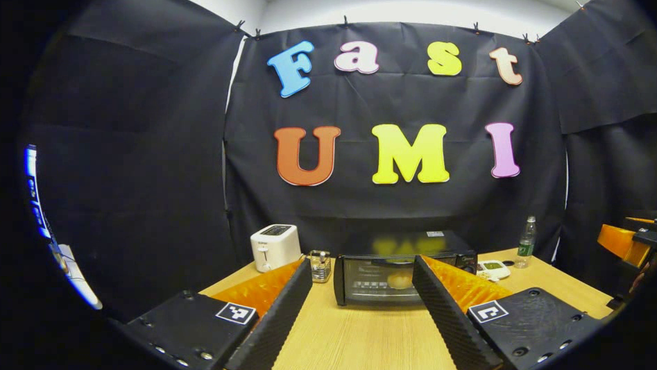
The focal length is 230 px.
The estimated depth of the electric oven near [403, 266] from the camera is 0.417m.
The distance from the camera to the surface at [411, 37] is 0.835m.
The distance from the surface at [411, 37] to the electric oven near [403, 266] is 1.156m.
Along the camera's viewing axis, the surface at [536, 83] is 0.629m out.
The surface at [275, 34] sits 0.944m from the camera.
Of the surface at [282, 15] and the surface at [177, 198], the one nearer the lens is the surface at [177, 198].
